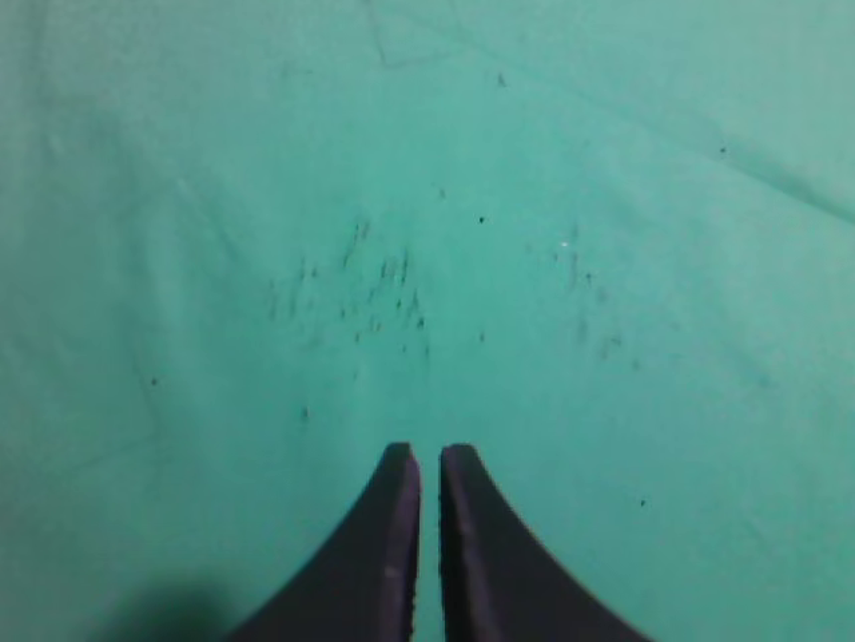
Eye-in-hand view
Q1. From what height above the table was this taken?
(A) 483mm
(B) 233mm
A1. (B)

